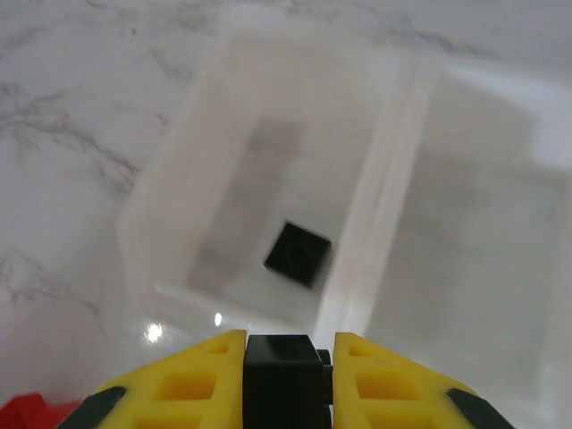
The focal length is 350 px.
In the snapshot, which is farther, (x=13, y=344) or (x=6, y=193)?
(x=6, y=193)

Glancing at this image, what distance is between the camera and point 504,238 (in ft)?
0.724

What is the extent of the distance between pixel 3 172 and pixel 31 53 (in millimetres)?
138

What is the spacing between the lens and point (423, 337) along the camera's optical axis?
20.7 centimetres

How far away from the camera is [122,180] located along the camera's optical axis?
0.282 m

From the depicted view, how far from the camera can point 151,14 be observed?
349 millimetres

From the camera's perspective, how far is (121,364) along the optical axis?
0.230m

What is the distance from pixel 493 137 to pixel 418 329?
124 mm

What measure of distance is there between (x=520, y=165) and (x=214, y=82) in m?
0.202

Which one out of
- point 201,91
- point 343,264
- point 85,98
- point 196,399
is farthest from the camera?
point 85,98

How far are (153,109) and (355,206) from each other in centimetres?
22.2

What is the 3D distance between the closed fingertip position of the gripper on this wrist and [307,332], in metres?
0.130

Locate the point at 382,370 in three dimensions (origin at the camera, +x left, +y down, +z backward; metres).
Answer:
(-0.019, 0.031, -0.071)

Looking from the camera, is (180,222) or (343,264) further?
(180,222)

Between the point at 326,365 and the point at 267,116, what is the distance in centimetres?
22.9

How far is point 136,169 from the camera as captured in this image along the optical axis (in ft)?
0.931

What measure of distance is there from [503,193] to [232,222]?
7.25 inches

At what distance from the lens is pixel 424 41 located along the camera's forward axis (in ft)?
0.944

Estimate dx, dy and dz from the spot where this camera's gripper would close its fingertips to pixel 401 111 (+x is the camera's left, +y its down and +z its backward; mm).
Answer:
(-58, -90, -84)

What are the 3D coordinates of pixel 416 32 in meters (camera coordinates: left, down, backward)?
(-0.109, -0.155, -0.292)

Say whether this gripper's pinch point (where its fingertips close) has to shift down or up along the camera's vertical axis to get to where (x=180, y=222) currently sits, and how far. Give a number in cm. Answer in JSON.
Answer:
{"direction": "up", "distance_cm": 3.3}

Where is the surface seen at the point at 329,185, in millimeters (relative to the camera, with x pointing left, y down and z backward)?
(-31, -23, -251)

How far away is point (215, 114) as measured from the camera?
0.220m

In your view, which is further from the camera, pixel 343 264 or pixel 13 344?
pixel 13 344

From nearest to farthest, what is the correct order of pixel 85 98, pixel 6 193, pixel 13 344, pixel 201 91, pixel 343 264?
pixel 343 264
pixel 201 91
pixel 13 344
pixel 6 193
pixel 85 98

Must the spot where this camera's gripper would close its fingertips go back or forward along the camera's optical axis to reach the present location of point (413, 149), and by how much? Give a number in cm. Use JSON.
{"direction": "forward", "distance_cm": 7.4}

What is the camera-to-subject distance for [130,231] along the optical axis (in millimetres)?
181
